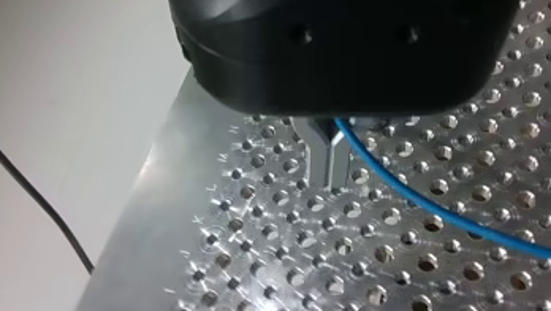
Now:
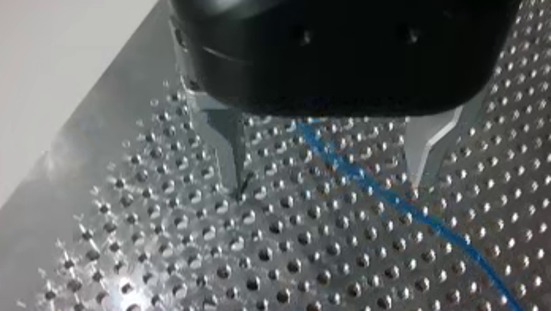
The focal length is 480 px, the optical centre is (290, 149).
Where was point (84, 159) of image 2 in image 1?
[192, 157]
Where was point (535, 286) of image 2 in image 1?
out of view
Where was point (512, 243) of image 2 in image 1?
out of view
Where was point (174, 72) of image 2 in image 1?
hidden
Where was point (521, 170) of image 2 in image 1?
out of view
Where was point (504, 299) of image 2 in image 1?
out of view
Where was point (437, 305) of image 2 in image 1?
out of view
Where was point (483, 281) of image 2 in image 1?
out of view
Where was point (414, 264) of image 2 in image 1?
out of view
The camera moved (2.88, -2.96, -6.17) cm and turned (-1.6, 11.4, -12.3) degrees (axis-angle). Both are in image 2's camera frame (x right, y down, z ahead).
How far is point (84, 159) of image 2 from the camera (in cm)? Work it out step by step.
Match in image 1: (192, 157)
Lens distortion: small
With the camera's turn undone = (192, 157) rotated by (1.6, -11.4, 12.3) degrees = (90, 111)
Parallax in y = 111 - 159 = -48 px
Pixels from centre = 111 - 149 = -38 px
Depth = (focal length * move down - pixels from centre * move ahead) / parallax = (480 * (-2.96) - (-38) * (-6.17)) / (-48) = (-1420.8 - 234.46) / (-48) = -1655.26 / (-48) = 34.5 cm
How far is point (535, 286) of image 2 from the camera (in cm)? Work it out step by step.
Match in image 1: out of view, so can't triangulate
Depth by eye ~ 31.4 cm
